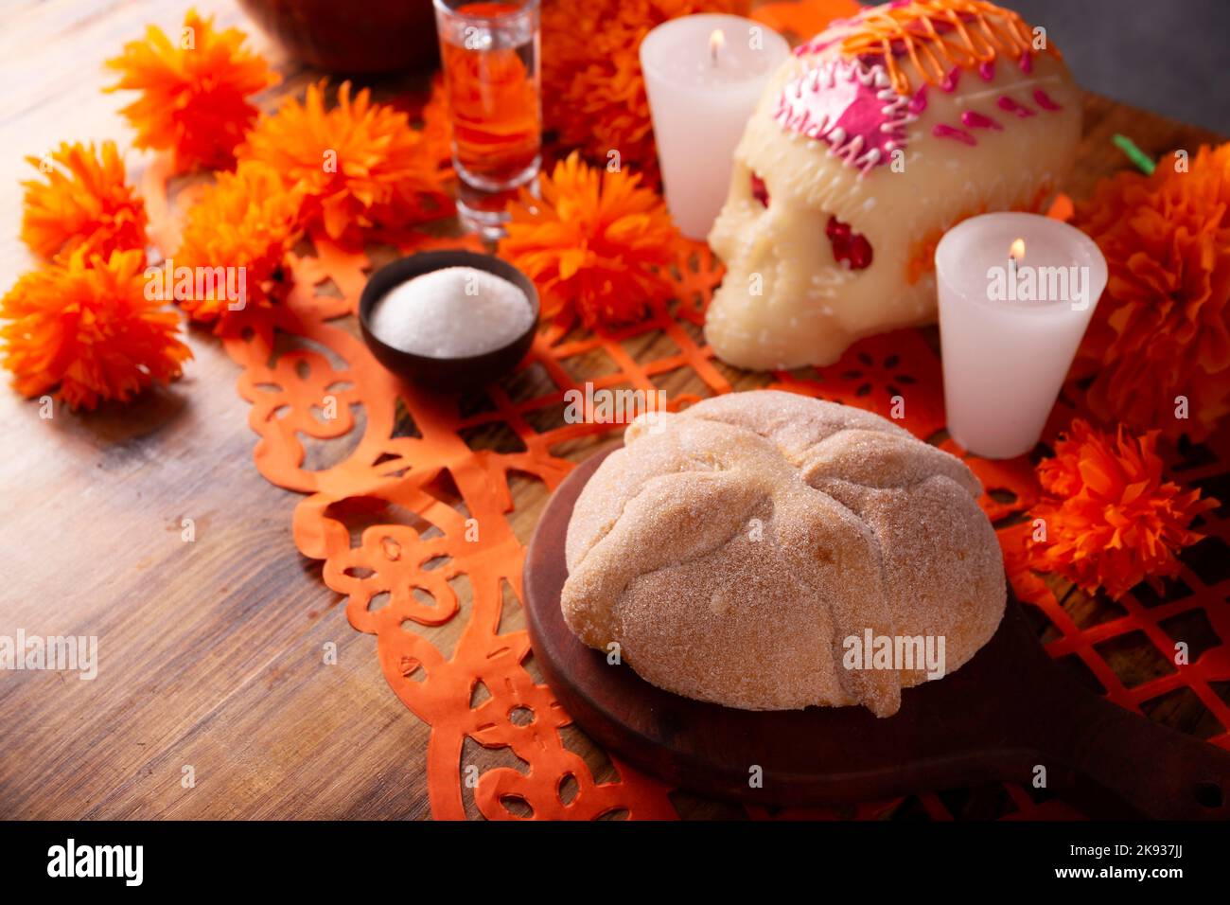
How far from the camera would you say the small dark bowl at pixel 446,365 is?
Answer:
68.5 centimeters or so.
Width across the small dark bowl at pixel 446,365, please.
Answer:
About 6.4 centimeters.
Estimate the actual length of the orange marigold flower at pixel 351,163.
Answer:
8.4 centimeters or so.
